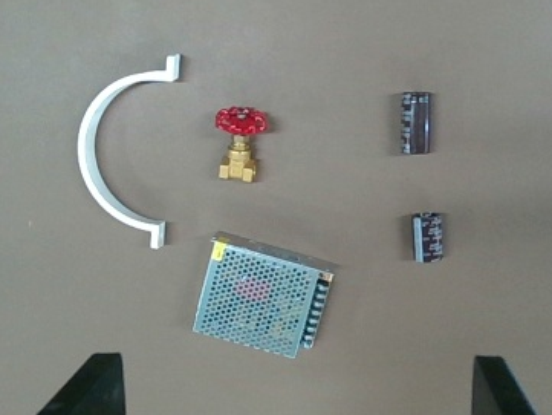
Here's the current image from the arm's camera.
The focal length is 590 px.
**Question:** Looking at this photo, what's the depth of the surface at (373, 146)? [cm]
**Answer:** Roughly 60.9 centimeters.

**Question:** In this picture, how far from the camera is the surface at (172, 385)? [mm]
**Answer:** 686 millimeters from the camera.

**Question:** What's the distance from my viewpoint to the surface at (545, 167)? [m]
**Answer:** It's about 0.592 meters away.

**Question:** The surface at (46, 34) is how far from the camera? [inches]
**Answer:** 24.6 inches, roughly.

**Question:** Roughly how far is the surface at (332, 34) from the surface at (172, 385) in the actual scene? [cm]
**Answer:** ~42.0 centimeters

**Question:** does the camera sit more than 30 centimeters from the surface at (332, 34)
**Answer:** Yes.

